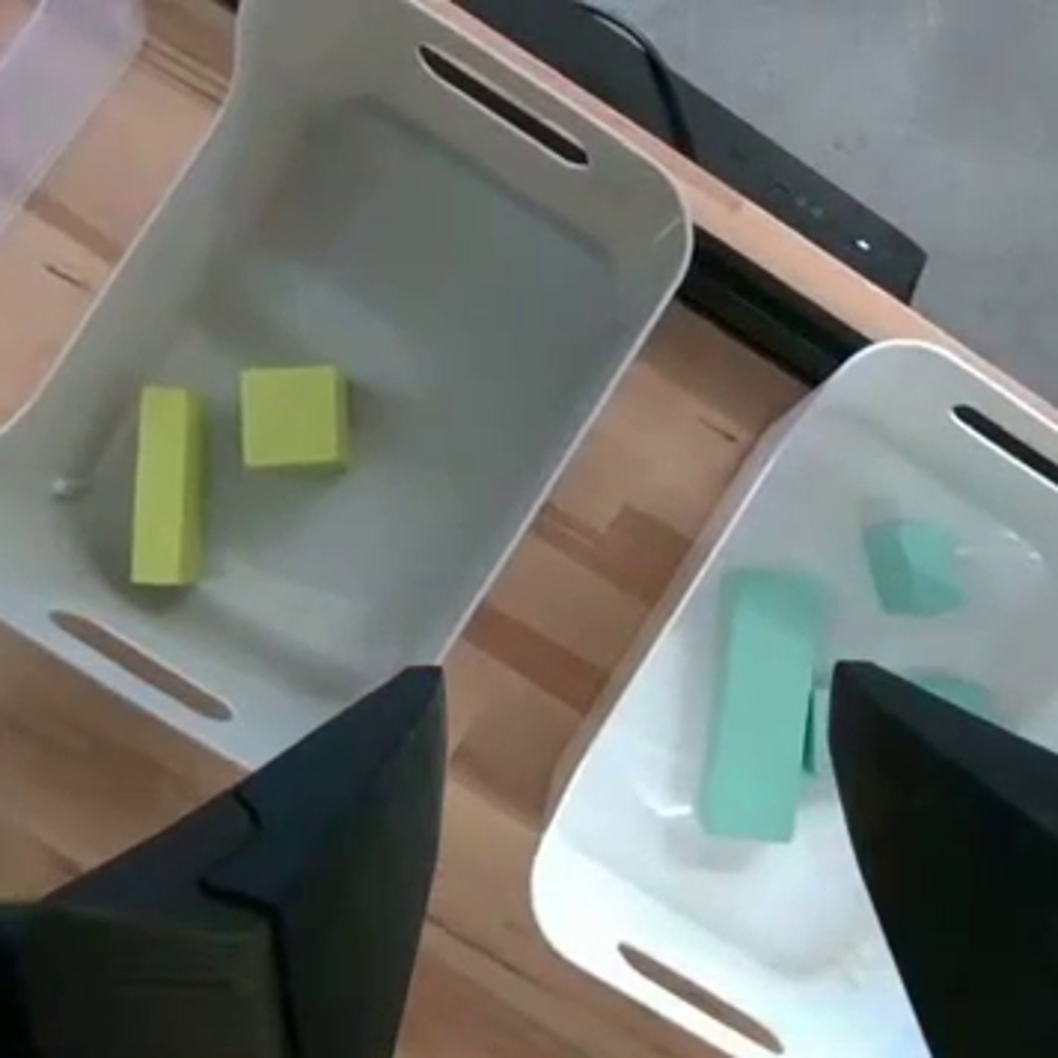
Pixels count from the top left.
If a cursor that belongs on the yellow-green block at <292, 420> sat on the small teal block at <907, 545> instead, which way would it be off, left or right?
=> Right.
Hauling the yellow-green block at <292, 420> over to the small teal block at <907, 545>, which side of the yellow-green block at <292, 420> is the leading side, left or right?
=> Right.
